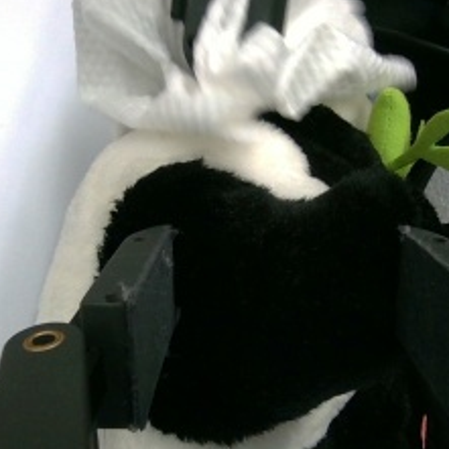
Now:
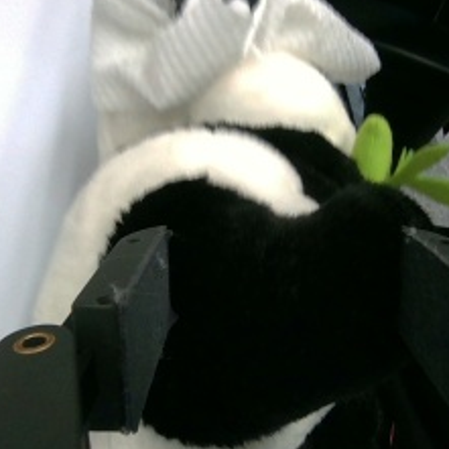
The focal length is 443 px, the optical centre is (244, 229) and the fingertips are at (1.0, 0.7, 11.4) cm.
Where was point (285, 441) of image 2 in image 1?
[300, 435]
